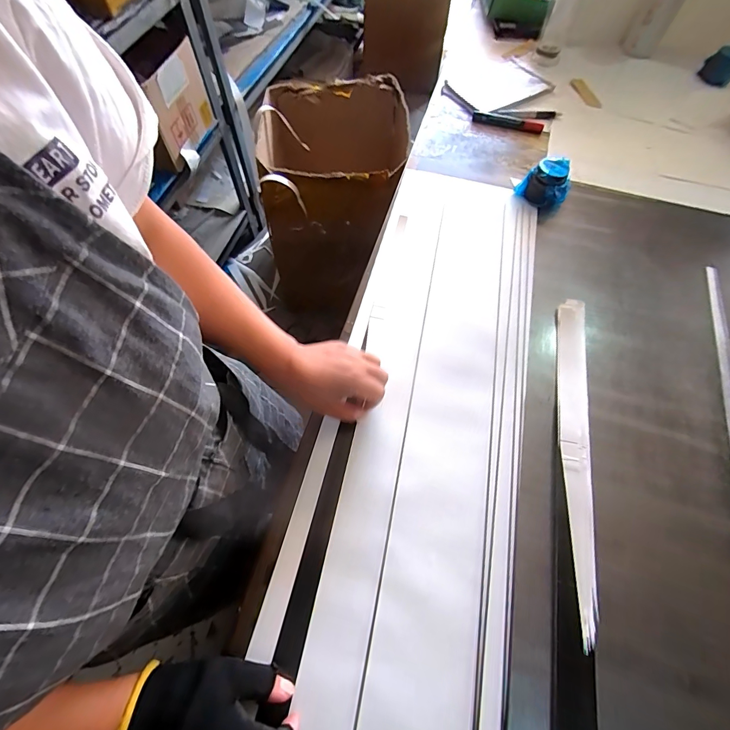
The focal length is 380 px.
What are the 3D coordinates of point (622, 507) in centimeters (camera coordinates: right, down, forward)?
(29.1, 16.0, 42.9)

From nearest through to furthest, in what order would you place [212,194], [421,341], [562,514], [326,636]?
1. [326,636]
2. [562,514]
3. [421,341]
4. [212,194]

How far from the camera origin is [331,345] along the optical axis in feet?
1.454

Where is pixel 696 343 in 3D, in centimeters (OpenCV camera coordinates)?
(46.0, -3.1, 52.9)

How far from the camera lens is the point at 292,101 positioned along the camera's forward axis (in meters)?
1.286

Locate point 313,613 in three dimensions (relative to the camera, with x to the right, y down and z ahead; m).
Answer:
(-0.051, 0.248, 0.379)

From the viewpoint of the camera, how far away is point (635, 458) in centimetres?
45.2

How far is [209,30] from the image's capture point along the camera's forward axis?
1.182 metres

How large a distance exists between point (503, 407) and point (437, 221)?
1.112ft

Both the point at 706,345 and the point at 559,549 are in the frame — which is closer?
the point at 559,549

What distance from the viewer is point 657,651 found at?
37.1cm

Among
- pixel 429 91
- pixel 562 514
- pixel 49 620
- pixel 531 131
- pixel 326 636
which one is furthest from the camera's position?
pixel 429 91

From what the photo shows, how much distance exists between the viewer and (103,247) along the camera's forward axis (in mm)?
183

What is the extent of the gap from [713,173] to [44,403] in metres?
0.978

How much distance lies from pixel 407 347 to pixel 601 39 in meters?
0.921

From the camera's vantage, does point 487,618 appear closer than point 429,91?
Yes

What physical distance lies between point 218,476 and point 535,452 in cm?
35.2

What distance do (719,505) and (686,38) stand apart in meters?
1.117

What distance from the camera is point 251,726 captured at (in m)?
0.305

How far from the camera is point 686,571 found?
1.336ft

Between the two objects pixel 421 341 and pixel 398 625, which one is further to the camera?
pixel 421 341

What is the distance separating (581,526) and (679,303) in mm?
381

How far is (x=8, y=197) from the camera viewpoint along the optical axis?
147 mm
